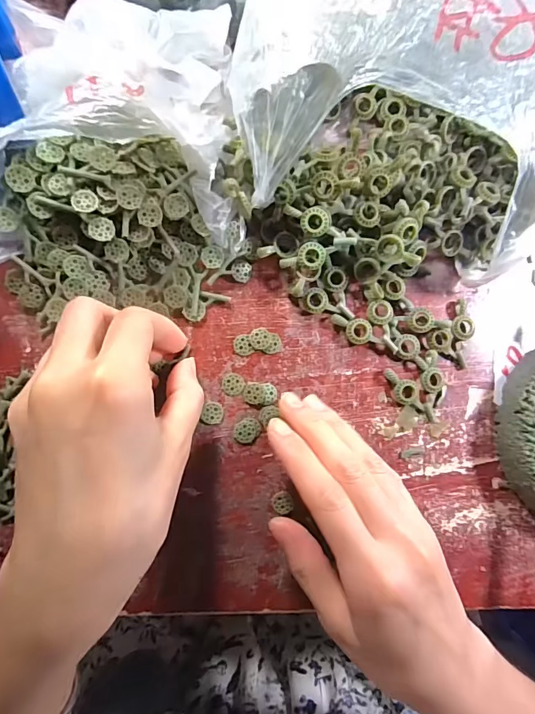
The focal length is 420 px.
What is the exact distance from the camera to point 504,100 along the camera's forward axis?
18.9 cm

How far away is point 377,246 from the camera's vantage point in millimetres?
221

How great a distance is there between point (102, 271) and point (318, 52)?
0.140m

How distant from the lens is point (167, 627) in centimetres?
34.1

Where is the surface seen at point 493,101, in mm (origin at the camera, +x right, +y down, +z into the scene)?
(100, -111, 188)

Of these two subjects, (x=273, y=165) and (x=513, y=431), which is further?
(x=513, y=431)

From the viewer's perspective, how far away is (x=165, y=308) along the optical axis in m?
0.224

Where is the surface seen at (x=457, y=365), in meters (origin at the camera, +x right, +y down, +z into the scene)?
(0.112, 0.007, 0.243)

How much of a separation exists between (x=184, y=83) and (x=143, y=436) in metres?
0.154

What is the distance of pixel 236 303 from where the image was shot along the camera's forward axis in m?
0.232

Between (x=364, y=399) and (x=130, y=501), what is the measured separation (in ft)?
0.451

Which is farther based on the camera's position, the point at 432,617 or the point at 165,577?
the point at 165,577

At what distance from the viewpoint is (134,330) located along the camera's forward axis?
0.170 meters

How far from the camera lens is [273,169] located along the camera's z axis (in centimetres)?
20.4

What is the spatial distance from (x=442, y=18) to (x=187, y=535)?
26.6 centimetres

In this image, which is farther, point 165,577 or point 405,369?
point 405,369

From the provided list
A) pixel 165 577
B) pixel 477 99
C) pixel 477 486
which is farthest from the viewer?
pixel 477 486

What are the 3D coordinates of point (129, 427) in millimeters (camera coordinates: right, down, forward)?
(-50, 27, 153)

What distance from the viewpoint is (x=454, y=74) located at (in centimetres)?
18.6

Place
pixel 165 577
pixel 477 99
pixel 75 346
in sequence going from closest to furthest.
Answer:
pixel 75 346
pixel 477 99
pixel 165 577

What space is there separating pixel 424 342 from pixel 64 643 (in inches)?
8.65

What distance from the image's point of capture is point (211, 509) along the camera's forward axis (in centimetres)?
21.6

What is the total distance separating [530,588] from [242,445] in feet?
0.613
